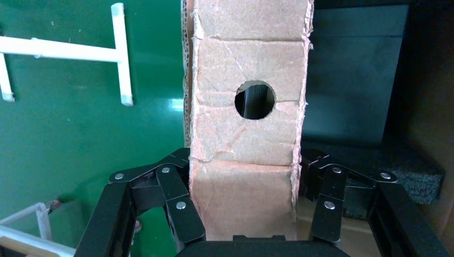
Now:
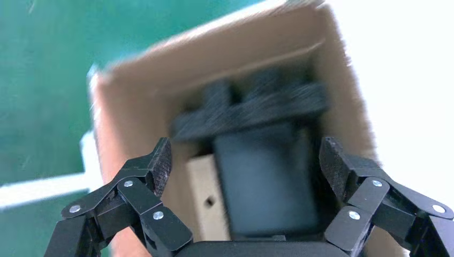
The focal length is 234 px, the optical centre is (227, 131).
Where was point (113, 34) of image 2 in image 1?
out of view
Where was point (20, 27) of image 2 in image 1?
out of view
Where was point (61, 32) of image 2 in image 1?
out of view
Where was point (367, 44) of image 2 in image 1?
out of view
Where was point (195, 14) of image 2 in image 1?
out of view
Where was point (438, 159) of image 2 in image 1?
out of view
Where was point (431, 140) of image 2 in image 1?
out of view
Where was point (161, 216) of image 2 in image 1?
on the gripper
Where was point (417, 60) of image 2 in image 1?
out of view
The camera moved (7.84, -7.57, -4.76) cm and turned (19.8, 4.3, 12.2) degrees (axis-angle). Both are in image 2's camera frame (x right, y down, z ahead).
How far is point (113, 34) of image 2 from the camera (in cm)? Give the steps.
Same point in image 1: out of view, so can't triangulate
Estimated depth ≈ 47.6 cm
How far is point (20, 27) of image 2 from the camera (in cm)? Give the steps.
Same point in image 1: out of view, so can't triangulate
Estimated depth ≈ 52.8 cm
